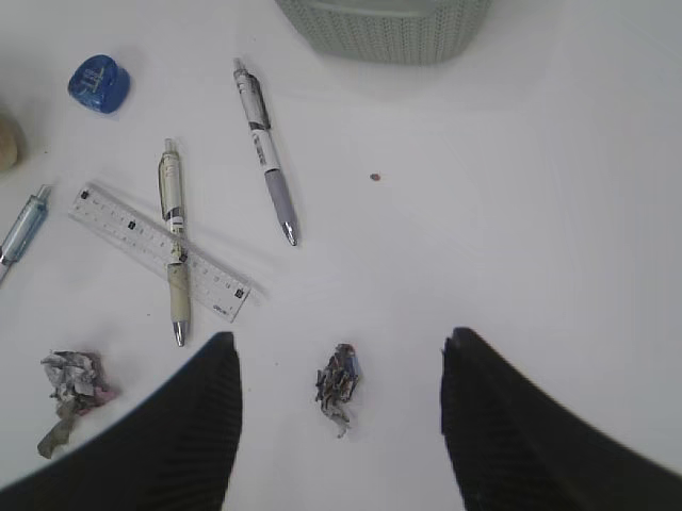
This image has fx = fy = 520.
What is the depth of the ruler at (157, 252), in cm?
35.9
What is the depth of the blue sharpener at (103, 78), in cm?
39.5
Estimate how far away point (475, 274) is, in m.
0.34
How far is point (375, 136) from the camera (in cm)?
36.6
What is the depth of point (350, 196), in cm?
36.0
